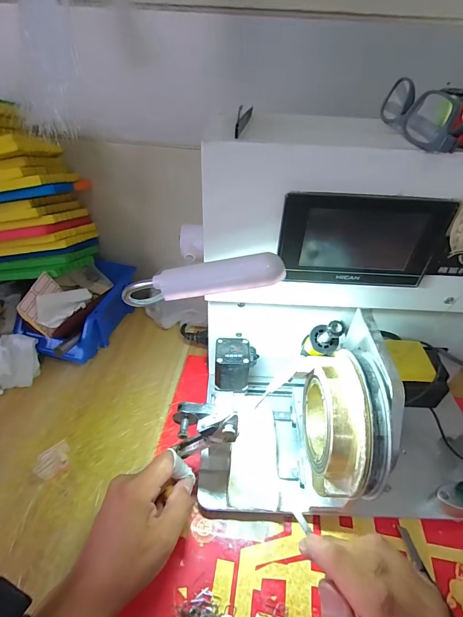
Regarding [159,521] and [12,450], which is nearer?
[159,521]

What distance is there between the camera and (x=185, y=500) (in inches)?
12.13

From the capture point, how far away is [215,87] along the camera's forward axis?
0.394 meters

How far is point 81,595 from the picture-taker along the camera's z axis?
25.4 centimetres

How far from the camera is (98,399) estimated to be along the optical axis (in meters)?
0.470

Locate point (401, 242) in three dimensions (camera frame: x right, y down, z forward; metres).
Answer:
(0.148, -0.058, 0.286)

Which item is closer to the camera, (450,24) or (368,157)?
(368,157)

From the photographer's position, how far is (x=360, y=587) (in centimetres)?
18.7

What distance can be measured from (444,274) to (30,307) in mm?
500

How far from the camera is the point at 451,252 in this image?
284 millimetres

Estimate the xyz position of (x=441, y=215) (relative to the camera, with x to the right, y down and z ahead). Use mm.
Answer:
(170, -76, 266)

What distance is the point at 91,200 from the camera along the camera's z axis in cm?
53.8

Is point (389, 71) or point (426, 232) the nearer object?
point (426, 232)

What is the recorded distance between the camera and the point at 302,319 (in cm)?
41.1

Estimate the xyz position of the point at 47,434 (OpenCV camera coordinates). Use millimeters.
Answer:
(-238, 163, 424)

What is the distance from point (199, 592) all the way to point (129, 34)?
53.6 cm

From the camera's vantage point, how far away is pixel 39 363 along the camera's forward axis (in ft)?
1.626

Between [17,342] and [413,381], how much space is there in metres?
0.530

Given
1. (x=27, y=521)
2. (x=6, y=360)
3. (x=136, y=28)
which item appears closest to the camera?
(x=136, y=28)

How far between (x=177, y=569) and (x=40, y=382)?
32.1cm

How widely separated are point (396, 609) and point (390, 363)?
0.152 meters

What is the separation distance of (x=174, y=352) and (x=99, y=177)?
300 mm

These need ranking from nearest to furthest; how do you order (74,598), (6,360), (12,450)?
(74,598), (12,450), (6,360)
